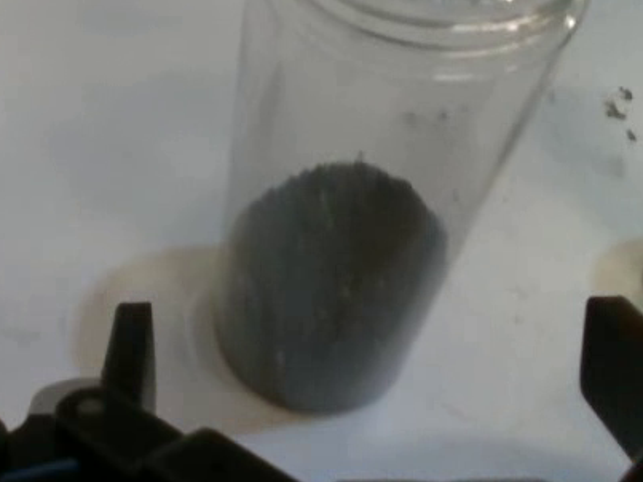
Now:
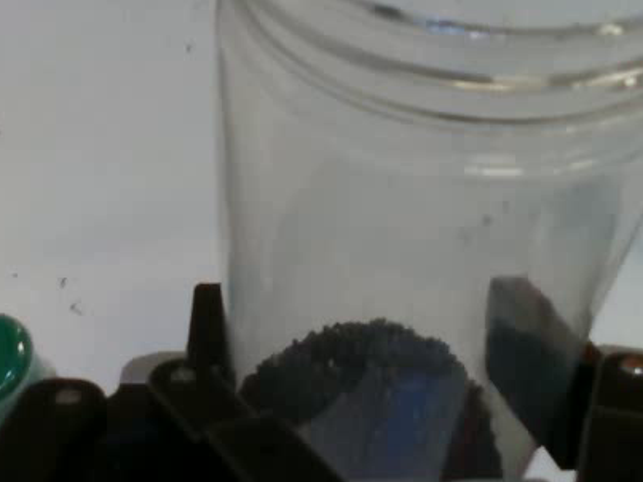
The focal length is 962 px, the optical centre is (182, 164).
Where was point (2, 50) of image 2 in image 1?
out of view
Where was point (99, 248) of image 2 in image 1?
out of view
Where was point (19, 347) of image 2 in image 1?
out of view
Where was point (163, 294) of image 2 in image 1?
[49, 89]
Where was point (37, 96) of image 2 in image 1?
out of view
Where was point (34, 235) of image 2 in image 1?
out of view
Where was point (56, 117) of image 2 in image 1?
out of view
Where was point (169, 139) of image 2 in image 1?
out of view
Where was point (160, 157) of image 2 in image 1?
out of view
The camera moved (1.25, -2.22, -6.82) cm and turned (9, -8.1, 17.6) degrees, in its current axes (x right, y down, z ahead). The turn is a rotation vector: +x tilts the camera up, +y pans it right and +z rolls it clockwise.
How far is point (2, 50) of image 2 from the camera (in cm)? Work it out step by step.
Same point in image 1: out of view, so can't triangulate
Depth ≈ 61.5 cm
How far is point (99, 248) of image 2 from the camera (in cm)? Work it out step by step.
Same point in image 1: out of view, so can't triangulate
Depth ≈ 47.8 cm
